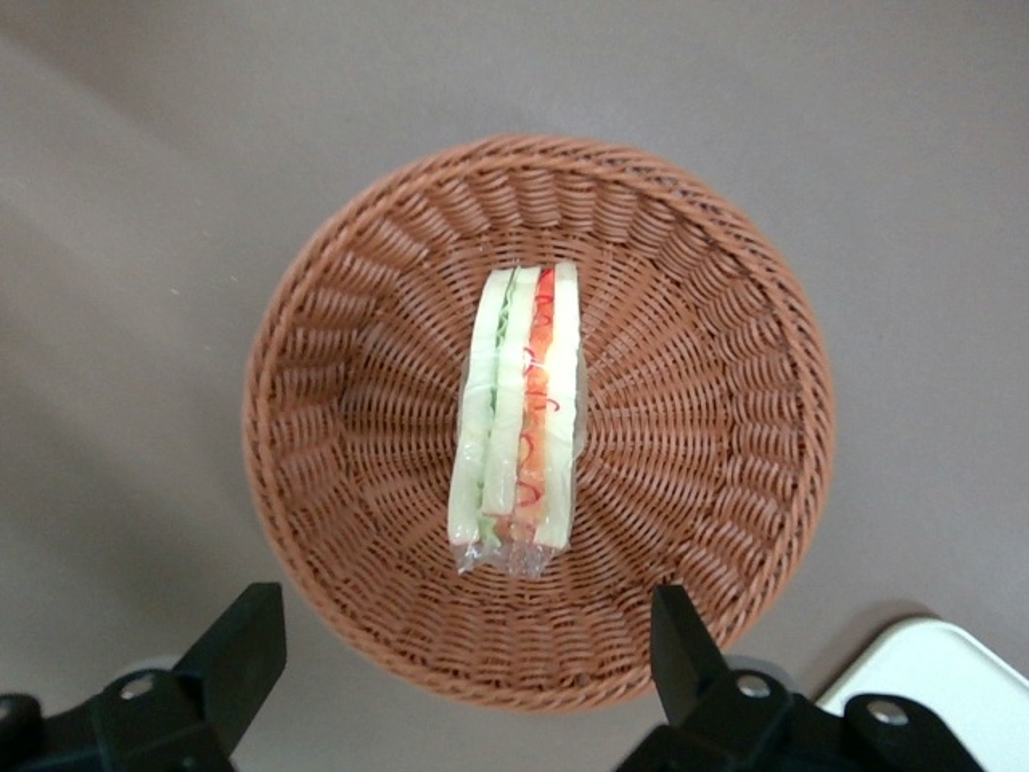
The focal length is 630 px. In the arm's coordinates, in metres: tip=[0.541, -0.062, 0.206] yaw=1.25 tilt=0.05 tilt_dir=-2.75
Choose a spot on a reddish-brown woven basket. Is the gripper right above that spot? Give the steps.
Reddish-brown woven basket: pixel (705, 462)
Where the gripper would land: (493, 507)
Gap right in the image ≈ 0.111 m
Gap up in the image ≈ -0.011 m (measured parallel to the ground, though from here the point appears above the landing spot)
Image right, in the arm's axes = (cos(yaw), sin(yaw)) = (cos(1.25), sin(1.25)) = (0.315, 0.949)
Image up, in the arm's axes = (-sin(yaw), cos(yaw)) = (-0.949, 0.315)
Move = gap right · image right + gap up · image up = 0.111 · (0.315, 0.949) + (-0.011) · (-0.949, 0.315) = (0.045, 0.102) m
Target = tip + move = (0.541, -0.062) + (0.045, 0.102) = (0.586, 0.040) m
Length of the move = √(0.045² + 0.102²) = 0.111 m
Lined up (within 0.02 m)? 0.111 ≥ 0.02, so no
